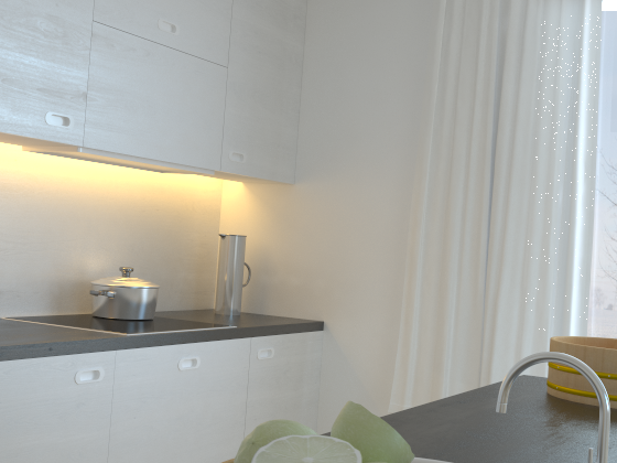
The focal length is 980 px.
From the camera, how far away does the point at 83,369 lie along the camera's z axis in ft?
9.70

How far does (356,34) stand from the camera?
430 cm

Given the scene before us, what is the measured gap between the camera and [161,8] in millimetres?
3505

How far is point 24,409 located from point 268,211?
192 cm

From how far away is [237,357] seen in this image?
12.2 feet

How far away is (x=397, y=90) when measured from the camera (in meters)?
4.19

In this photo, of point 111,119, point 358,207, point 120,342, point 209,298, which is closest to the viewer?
point 120,342

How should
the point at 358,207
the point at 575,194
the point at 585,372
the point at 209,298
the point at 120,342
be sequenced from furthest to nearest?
1. the point at 209,298
2. the point at 358,207
3. the point at 575,194
4. the point at 120,342
5. the point at 585,372

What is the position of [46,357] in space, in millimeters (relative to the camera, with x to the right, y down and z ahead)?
(-752, 362, 2817)

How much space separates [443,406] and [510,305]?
1727mm

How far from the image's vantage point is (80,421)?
9.71ft

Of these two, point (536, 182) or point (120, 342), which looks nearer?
point (120, 342)

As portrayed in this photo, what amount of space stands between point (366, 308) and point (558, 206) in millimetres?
950

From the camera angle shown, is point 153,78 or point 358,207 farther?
point 358,207

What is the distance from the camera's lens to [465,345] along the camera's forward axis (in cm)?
391

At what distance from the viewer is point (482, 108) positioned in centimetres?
394

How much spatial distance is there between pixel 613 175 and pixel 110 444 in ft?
7.09

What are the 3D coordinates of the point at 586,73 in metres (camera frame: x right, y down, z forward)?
(1.08, -0.61, 3.76)

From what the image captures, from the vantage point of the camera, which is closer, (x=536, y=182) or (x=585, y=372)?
(x=585, y=372)

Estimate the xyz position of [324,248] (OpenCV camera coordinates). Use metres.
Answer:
(0.07, 0.08, 4.33)

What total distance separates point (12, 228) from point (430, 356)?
67.3 inches

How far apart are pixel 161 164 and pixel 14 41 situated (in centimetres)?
83

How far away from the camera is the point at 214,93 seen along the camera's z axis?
3.83 metres
